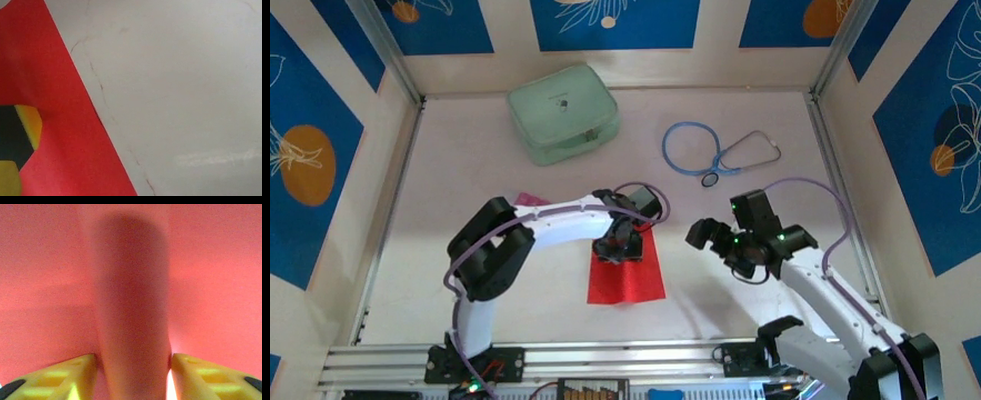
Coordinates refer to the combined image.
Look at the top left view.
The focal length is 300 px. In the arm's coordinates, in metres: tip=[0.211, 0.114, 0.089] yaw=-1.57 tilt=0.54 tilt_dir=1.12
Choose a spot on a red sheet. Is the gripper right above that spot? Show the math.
Red sheet: at (63, 124)
Going straight down, the gripper lands at: (237, 102)
Error right in the image ≈ -0.135 m
Error up in the image ≈ -0.043 m
Image right, in the arm's axes = (cos(yaw), sin(yaw)) = (cos(-1.57), sin(-1.57)) = (0.001, -1.000)
Image up, in the arm's axes = (-sin(yaw), cos(yaw)) = (1.000, 0.001)
Move = error right × image right + error up × image up = -0.135 × (0.001, -1.000) + (-0.043) × (1.000, 0.001) = (-0.043, 0.135) m
Target = tip + move = (0.211, 0.114) + (-0.043, 0.135) = (0.168, 0.249) m
Length of the move = √((-0.043)² + 0.135²) = 0.142 m
Lined up (within 0.02 m)? 0.142 ≥ 0.02, so no
